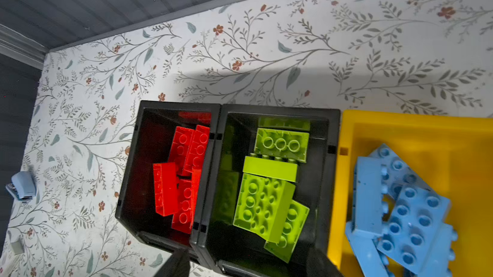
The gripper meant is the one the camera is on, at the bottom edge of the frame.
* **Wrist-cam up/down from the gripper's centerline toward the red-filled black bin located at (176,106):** up
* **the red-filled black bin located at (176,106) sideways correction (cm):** left 9
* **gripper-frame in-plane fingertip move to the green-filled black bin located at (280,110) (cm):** right 3, then up 3
